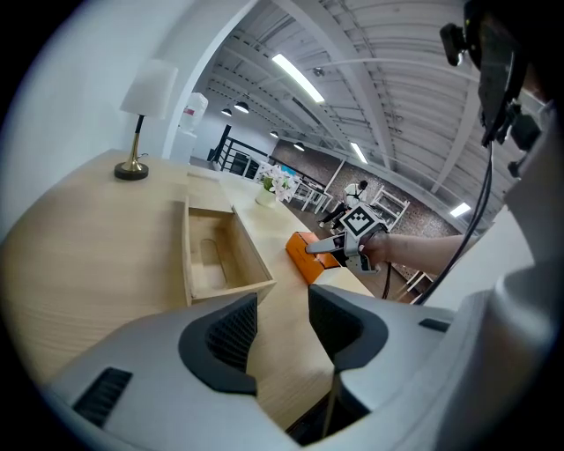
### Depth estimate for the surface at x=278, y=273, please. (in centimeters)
33

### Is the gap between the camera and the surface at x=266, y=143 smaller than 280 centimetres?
no

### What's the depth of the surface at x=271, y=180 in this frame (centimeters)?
58

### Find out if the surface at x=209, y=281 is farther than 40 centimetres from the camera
no

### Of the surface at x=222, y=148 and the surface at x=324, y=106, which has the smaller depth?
surface at x=324, y=106

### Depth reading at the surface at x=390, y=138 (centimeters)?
246

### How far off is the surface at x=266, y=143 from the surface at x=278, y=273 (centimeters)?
646

